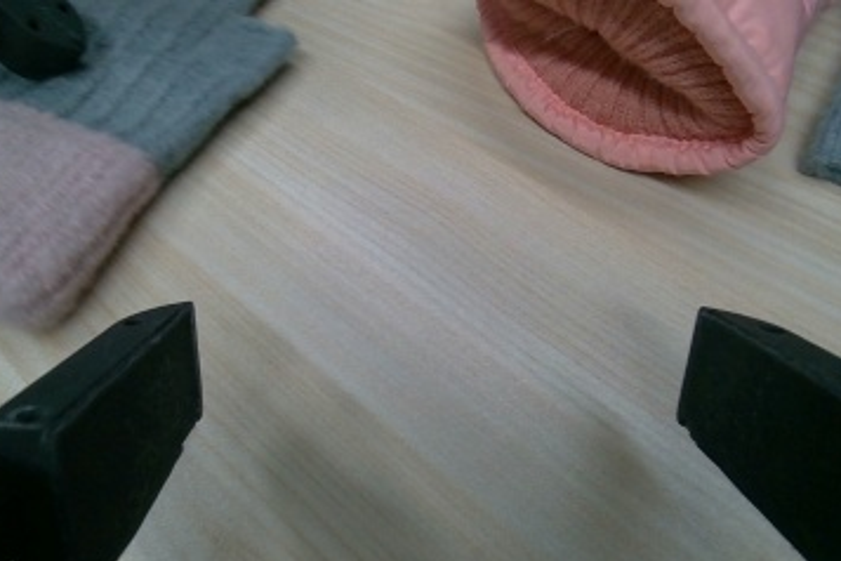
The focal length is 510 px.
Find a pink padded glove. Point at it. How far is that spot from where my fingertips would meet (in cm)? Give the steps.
Where the fingertips would meet: pixel (428, 312), depth ≈ 11.2 cm
Pink padded glove: pixel (644, 95), depth ≈ 13.5 cm
Ahead = object depth - fingertip depth = 13.5 - 11.2 = 2.3 cm
Right of the fingertips ≈ 5.9 cm
Down from the fingertips ≈ -5.6 cm
Total distance = sqrt(ahead^2 + right^2 + down^2) = sqrt(2.3^2 + 5.9^2 + (-5.6)^2) = 8.5 cm
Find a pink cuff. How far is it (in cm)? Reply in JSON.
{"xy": [20, 187], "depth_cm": 13.4}
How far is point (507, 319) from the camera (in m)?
0.124
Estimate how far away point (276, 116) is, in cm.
16.0
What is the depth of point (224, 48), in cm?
16.6
